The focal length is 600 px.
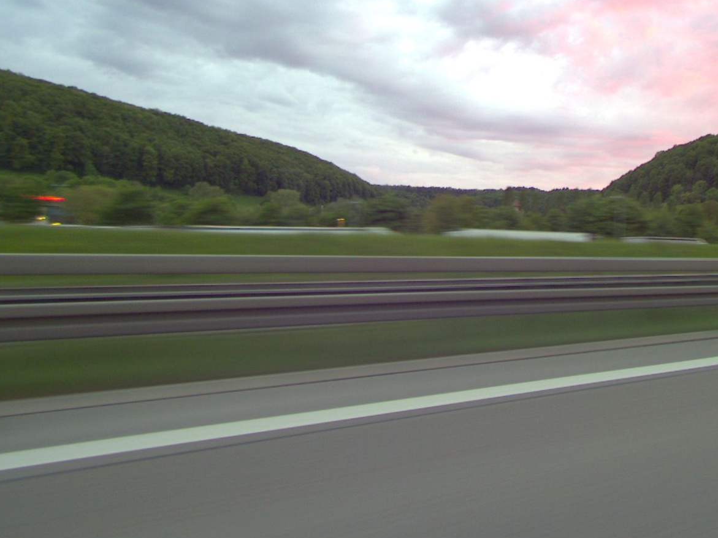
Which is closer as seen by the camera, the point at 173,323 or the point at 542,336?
the point at 173,323

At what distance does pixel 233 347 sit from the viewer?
289 inches

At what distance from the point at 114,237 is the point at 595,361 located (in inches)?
933

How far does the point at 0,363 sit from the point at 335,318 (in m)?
3.14

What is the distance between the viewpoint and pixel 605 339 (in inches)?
337

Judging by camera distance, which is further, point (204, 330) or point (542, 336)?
point (542, 336)

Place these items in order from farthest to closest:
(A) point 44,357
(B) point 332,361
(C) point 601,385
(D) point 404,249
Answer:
(D) point 404,249
(B) point 332,361
(C) point 601,385
(A) point 44,357

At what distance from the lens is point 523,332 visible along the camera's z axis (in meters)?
8.34

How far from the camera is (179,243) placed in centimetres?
2774

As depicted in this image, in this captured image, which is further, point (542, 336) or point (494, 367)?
point (542, 336)

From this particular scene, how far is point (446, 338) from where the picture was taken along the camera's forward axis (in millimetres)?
7531

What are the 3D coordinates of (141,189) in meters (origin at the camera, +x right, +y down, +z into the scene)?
(-24.52, -8.74, 70.80)

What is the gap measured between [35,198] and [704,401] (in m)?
70.6

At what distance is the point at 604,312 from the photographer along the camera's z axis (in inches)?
336

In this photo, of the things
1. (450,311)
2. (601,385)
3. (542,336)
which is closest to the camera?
(601,385)

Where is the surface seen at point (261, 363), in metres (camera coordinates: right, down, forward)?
(-1.03, 0.98, 6.68)

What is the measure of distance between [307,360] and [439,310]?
1693 mm

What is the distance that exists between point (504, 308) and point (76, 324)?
4911 mm

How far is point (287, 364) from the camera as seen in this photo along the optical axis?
658cm

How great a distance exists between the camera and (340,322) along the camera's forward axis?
22.1 ft

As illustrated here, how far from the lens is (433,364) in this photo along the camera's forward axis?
277 inches

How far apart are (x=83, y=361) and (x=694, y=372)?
676cm

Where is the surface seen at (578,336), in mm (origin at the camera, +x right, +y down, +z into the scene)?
(3134, 928, 8394)
